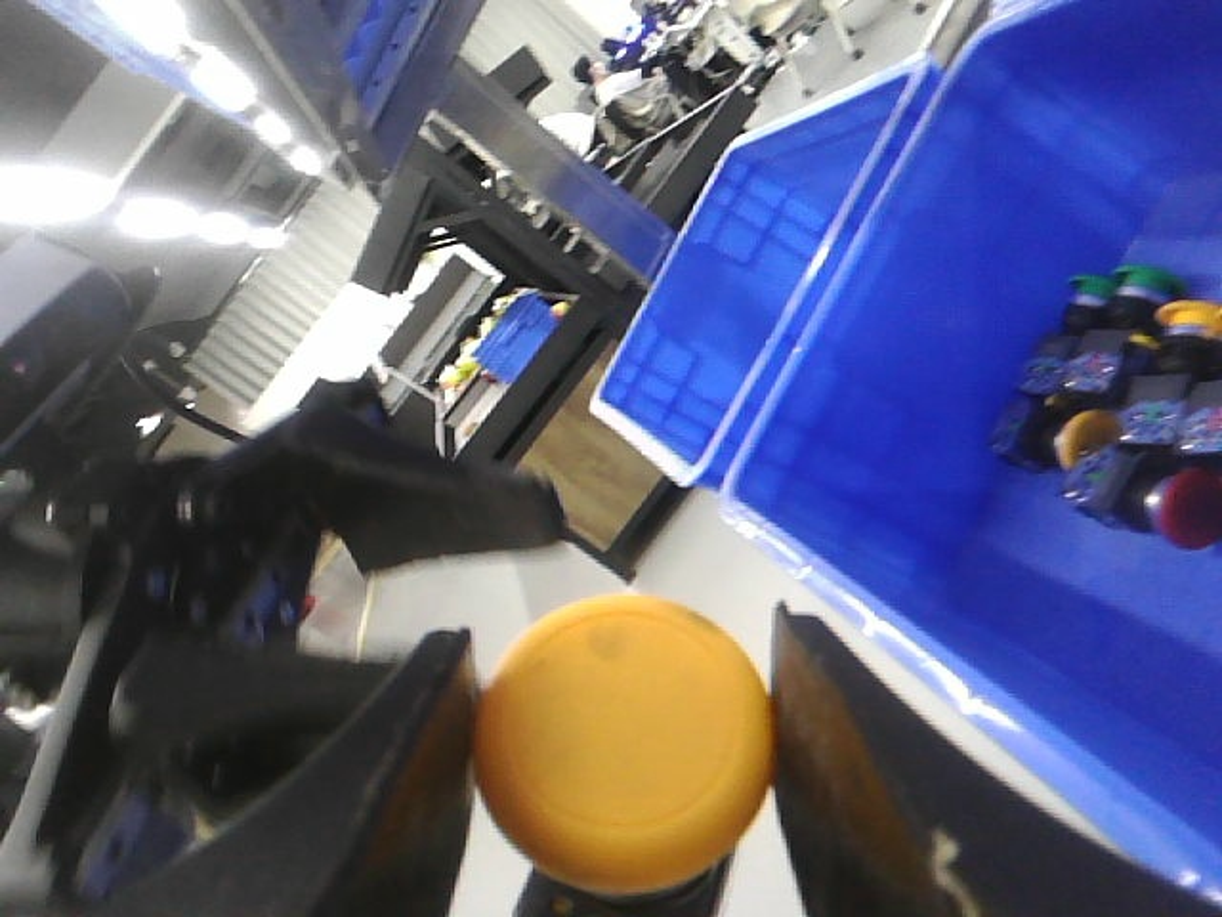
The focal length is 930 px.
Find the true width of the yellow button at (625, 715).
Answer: It measures about 3.3 cm.
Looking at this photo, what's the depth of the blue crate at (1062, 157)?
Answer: The depth is 58.4 cm.
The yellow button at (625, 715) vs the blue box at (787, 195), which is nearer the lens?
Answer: The yellow button sits closer.
